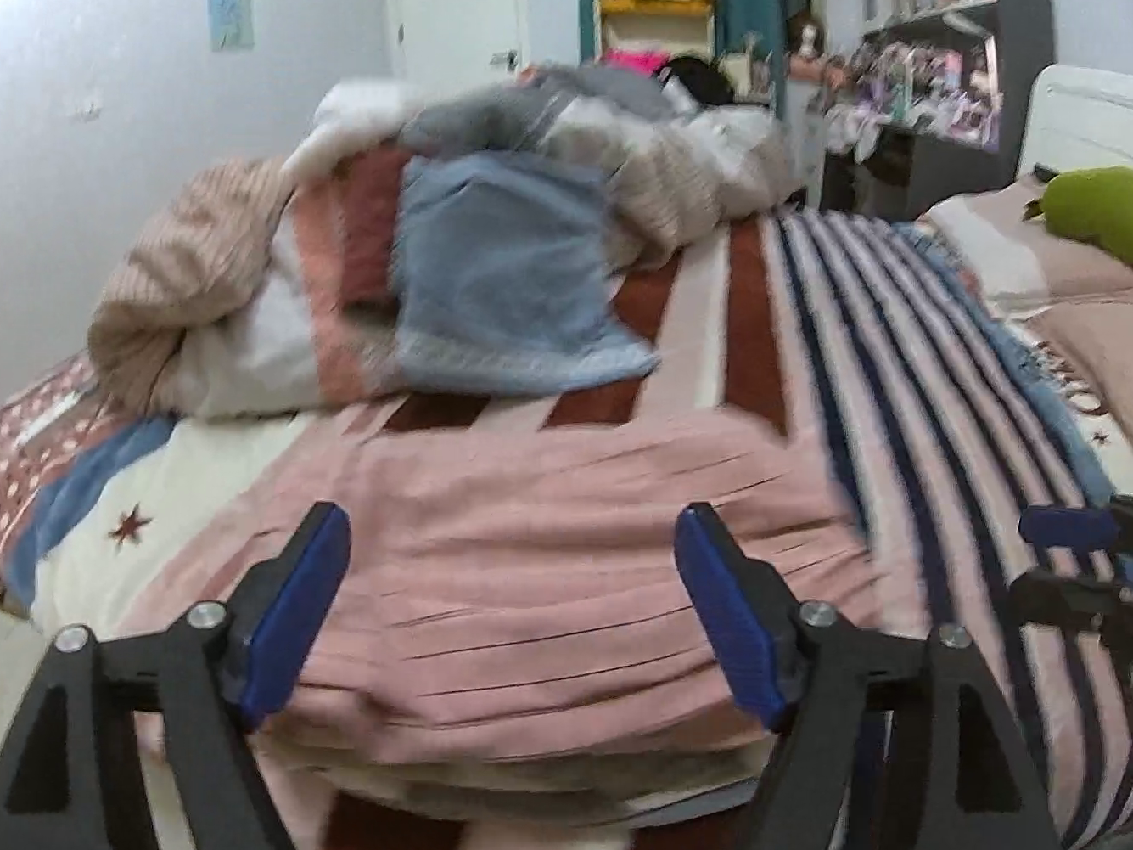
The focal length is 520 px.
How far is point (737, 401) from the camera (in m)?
0.48
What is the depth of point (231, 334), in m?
0.45
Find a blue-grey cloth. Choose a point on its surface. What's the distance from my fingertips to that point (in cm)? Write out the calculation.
Where the fingertips would meet: pixel (512, 506), depth: about 13.1 cm
Blue-grey cloth: pixel (500, 240), depth: about 45.9 cm
Ahead = object depth - fingertip depth = 45.9 - 13.1 = 32.8 cm
Right of the fingertips: about -1.1 cm
Down from the fingertips: about -15.2 cm
Distance = sqrt(ahead^2 + right^2 + down^2) = sqrt(32.8^2 + (-1.1)^2 + (-15.2)^2) = 36.2 cm
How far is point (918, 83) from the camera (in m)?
1.44
